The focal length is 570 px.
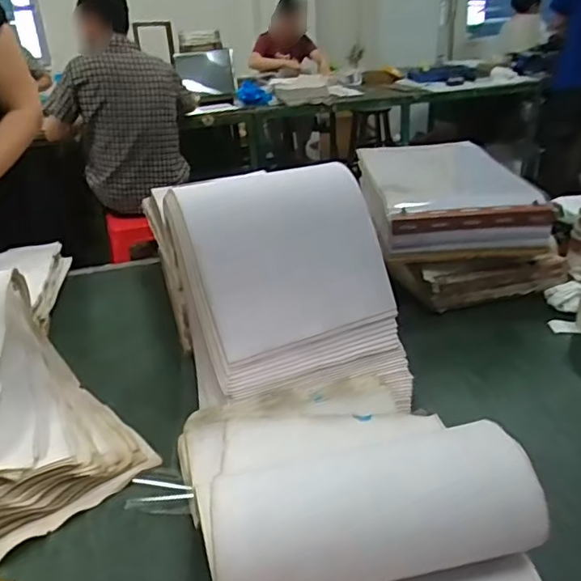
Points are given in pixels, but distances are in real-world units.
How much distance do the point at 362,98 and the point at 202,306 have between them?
2.002 meters

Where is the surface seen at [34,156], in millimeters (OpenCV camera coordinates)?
(-1072, -560, 2390)

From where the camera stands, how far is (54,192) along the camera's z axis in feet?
8.036

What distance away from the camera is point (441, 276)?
91.5 centimetres

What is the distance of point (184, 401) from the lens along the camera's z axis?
0.756 meters

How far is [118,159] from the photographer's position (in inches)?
85.65

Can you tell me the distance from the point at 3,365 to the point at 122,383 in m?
0.167

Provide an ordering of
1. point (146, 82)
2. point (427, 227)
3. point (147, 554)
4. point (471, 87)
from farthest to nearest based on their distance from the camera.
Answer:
1. point (471, 87)
2. point (146, 82)
3. point (427, 227)
4. point (147, 554)

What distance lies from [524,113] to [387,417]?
2323mm

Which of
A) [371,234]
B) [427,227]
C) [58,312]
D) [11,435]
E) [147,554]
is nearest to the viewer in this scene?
[147,554]

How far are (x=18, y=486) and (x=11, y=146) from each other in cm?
71.5

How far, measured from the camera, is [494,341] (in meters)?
0.794

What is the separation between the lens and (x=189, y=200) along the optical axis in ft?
2.573

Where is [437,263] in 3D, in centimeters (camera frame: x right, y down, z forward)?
(23.8, -4.4, 92.5)

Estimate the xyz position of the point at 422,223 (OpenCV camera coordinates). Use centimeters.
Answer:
(20.7, -10.5, 89.5)

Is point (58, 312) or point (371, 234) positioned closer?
point (371, 234)

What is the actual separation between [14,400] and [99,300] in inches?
14.13

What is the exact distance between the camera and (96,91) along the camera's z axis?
2062 millimetres

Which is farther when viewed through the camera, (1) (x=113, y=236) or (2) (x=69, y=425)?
(1) (x=113, y=236)

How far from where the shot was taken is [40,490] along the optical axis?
0.606 m

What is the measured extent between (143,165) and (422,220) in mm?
1563

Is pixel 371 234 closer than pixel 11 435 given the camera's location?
No

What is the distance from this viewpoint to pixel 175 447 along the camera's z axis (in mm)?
663
